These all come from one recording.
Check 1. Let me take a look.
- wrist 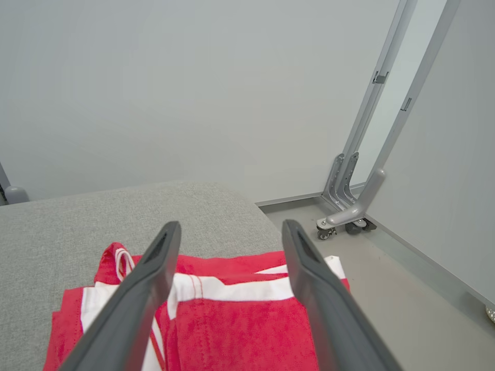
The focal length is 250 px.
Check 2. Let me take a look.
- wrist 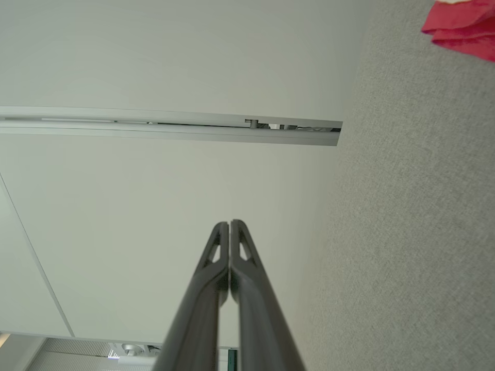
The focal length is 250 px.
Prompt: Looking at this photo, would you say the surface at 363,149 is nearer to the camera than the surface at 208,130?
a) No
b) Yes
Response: b

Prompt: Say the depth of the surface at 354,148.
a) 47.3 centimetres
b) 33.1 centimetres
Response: b

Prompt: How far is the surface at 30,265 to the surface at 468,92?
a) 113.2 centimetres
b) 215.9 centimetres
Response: a

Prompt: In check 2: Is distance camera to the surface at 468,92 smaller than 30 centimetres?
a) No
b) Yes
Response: b

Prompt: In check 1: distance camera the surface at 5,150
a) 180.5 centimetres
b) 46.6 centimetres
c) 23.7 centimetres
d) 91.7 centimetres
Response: b

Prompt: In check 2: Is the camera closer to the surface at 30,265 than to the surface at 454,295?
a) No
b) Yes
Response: a

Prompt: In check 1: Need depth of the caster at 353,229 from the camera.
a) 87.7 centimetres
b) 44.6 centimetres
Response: a

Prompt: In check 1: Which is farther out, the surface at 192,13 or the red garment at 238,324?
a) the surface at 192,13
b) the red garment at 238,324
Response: a

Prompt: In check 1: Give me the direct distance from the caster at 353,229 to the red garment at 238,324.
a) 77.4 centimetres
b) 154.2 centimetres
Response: a

